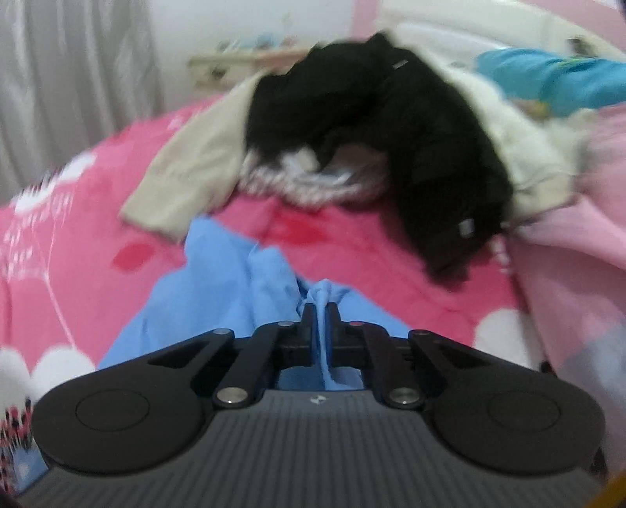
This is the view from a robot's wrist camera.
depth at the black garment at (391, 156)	8.7 inches
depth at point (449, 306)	8.3 inches
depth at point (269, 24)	42.9 inches
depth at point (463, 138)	7.7 inches
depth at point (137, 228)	11.0 inches
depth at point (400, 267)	9.3 inches
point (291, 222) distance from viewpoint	11.1 inches
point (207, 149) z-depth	12.5 inches
